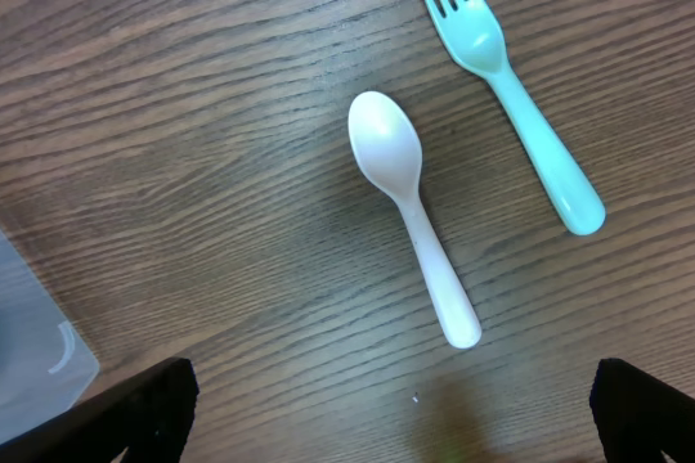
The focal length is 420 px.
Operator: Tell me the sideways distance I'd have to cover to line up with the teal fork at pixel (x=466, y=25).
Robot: 3.5 cm right
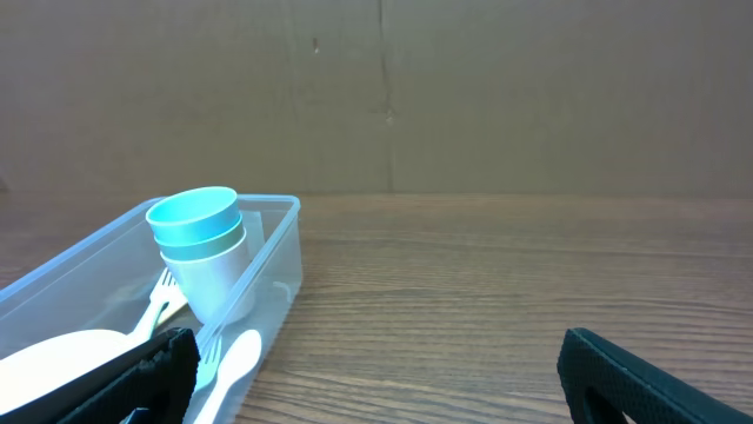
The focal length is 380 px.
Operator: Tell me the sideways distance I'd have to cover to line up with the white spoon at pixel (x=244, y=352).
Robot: 10.9 cm left
